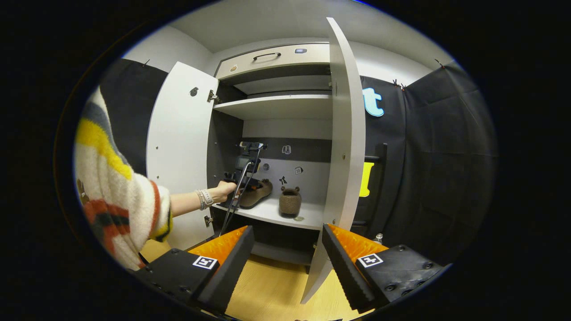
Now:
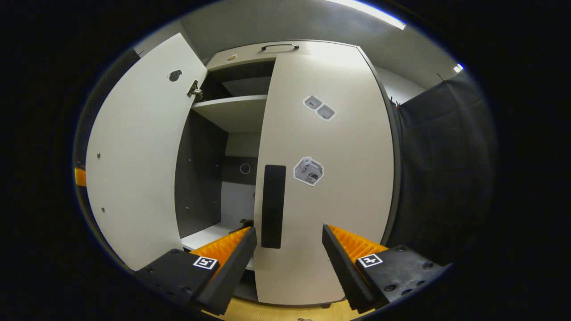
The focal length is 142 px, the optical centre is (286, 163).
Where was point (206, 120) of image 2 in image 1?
[225, 114]
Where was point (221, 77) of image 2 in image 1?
[230, 82]
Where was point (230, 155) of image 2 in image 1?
[246, 137]
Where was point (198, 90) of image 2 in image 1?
[214, 96]
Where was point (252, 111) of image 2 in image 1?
[255, 107]
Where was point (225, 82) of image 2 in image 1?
[236, 85]
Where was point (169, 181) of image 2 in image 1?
[203, 158]
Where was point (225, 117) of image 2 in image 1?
[239, 111]
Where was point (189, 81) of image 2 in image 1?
[206, 92]
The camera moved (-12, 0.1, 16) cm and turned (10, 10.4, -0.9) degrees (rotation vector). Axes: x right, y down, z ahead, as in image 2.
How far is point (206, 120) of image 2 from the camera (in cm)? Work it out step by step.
Same point in image 1: (225, 114)
Lens distortion: too large to triangulate
Depth by eye ≈ 41.7 cm
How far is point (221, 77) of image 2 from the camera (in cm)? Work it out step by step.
Same point in image 1: (230, 82)
Lens distortion: too large to triangulate
Depth by eye ≈ 37.0 cm
